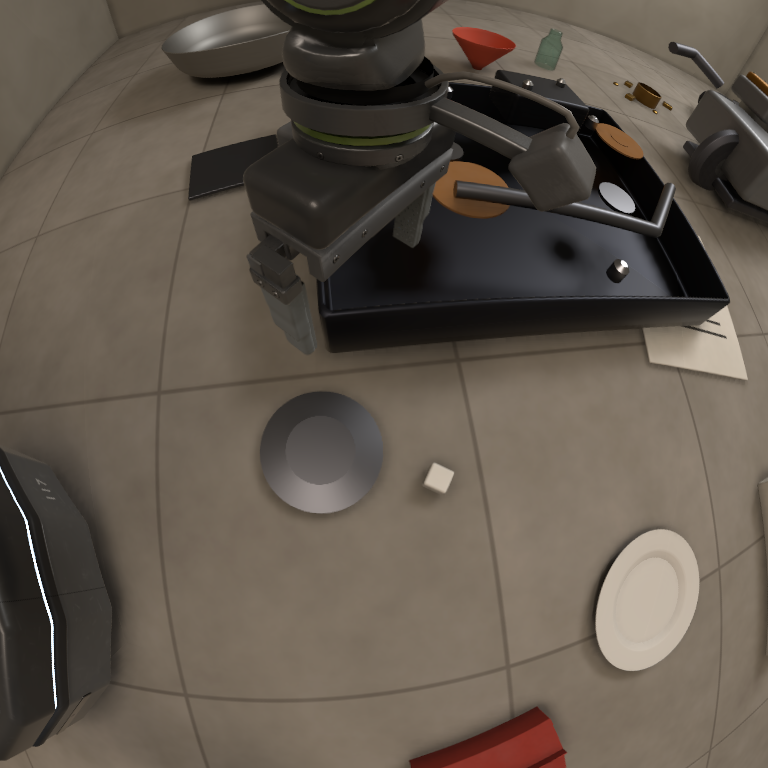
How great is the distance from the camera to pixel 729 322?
696 millimetres

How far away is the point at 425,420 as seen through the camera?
573 mm

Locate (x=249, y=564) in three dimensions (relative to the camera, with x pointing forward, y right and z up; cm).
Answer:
(48.2, -19.3, -25.9)

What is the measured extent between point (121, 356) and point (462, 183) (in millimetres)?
651

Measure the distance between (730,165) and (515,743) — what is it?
65.67 inches

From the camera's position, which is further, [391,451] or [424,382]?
[424,382]

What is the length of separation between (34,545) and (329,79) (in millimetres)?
562

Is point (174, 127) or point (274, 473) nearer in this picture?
point (274, 473)

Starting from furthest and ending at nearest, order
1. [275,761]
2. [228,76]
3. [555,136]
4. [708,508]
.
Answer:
[228,76] > [708,508] > [275,761] > [555,136]

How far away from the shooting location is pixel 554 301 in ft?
1.722

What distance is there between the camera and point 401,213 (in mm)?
262

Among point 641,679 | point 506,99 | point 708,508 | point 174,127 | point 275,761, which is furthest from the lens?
point 174,127

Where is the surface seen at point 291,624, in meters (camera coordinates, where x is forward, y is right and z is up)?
(0.456, -0.131, -0.341)

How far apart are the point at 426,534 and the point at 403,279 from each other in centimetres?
41.8

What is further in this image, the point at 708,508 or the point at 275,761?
the point at 708,508

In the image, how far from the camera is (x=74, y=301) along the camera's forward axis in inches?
24.03

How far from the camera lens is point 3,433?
501 millimetres

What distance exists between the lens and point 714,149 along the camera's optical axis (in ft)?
2.460

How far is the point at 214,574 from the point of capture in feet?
1.548

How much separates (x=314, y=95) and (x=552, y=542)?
1.996 feet

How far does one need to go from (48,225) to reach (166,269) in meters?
0.526

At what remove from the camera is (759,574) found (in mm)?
486

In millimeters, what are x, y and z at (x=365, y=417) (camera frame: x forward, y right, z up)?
(555, -27, -49)
